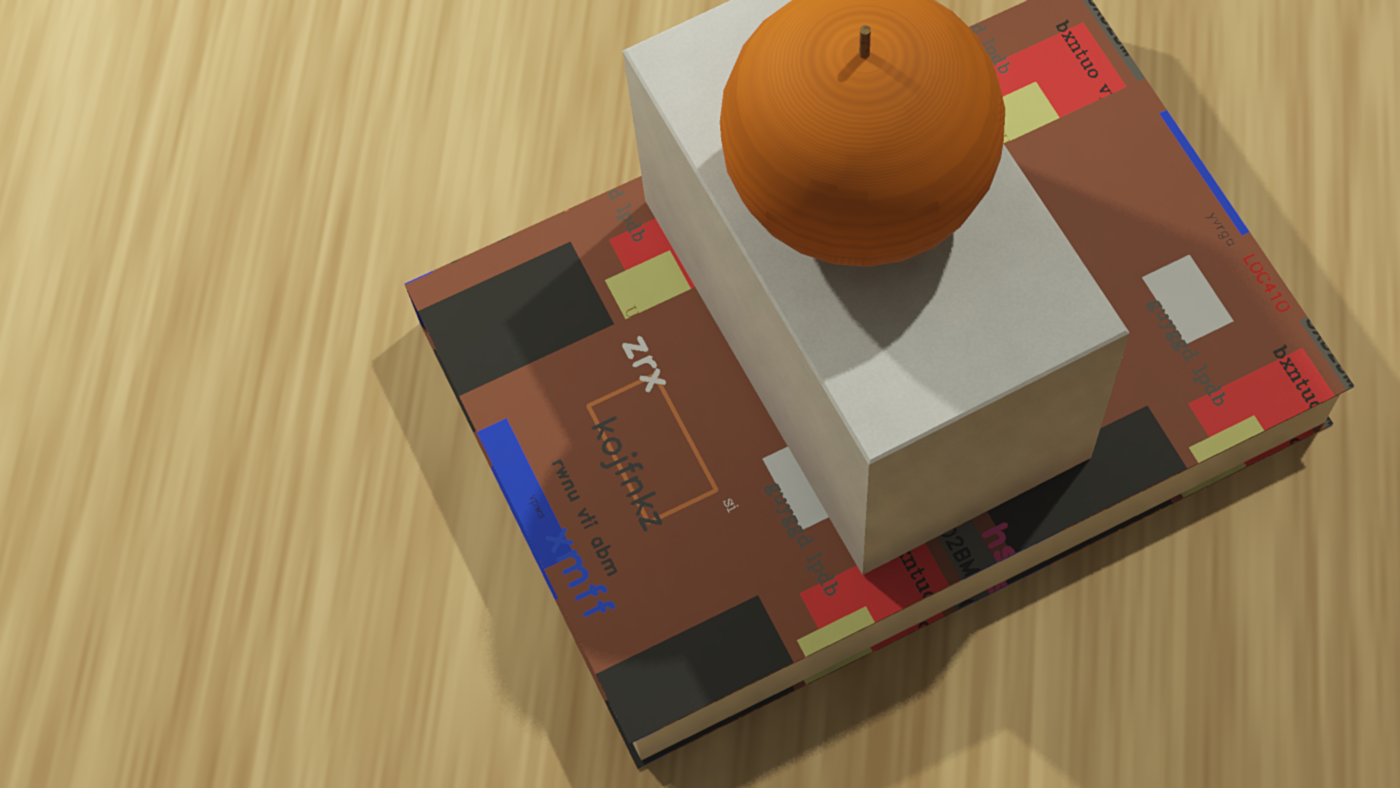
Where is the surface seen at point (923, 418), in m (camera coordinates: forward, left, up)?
(0.533, -0.054, -0.006)

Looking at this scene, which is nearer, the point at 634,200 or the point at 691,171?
the point at 691,171

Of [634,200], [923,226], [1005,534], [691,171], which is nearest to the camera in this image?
[923,226]

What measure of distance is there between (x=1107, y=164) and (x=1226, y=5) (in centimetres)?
9.2

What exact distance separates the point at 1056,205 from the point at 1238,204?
0.068m

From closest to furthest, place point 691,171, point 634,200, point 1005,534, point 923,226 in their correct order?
point 923,226, point 691,171, point 1005,534, point 634,200

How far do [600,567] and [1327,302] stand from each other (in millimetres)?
237

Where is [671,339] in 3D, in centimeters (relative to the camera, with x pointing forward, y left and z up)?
(63.9, 0.8, 1.6)

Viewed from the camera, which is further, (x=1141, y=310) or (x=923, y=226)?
(x=1141, y=310)

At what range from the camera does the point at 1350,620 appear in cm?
62.5

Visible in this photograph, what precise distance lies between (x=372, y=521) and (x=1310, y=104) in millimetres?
320

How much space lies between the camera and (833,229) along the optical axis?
0.511 metres

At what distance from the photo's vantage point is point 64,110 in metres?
0.714

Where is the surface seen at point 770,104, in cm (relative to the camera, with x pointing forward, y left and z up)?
(50.6, -1.6, 6.7)

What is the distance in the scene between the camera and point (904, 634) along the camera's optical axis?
629 millimetres

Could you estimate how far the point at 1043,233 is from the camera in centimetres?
55.2

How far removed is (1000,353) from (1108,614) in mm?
124

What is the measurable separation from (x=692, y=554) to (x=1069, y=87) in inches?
7.36

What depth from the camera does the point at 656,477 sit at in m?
0.622

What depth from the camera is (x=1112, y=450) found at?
0.618 metres

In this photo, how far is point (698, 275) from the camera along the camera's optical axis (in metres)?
0.630

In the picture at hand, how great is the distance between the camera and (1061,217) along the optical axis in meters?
0.648
